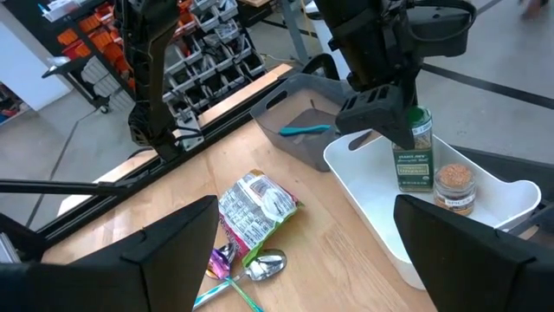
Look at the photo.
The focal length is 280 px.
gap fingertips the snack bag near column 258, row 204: 0.318 meters
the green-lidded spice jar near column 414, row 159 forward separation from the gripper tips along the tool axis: 0.207 meters
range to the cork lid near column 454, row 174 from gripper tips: 0.261 meters
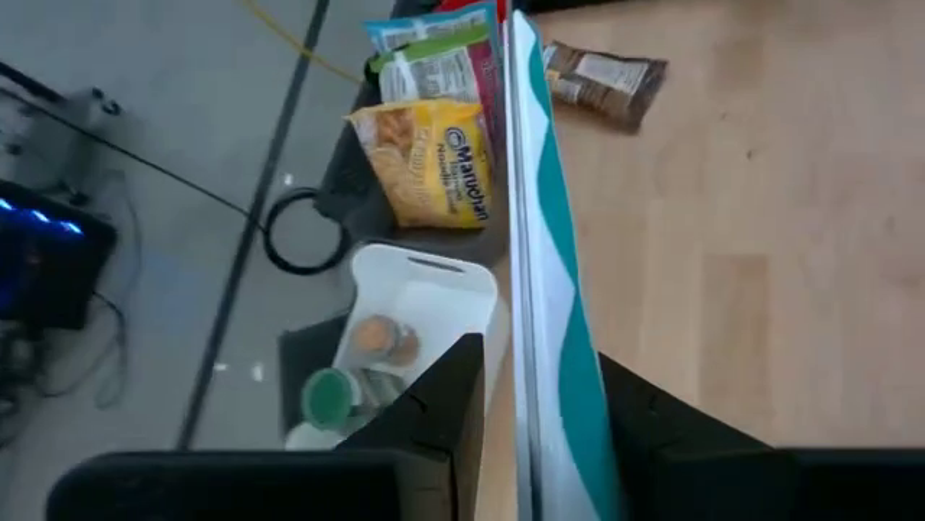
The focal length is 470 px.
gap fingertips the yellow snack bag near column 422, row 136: 0.317 meters
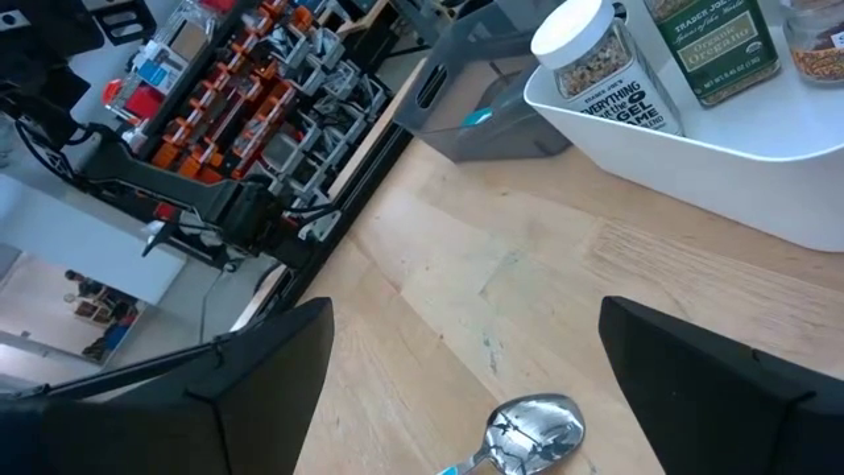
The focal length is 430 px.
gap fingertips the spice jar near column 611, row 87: 0.192 meters
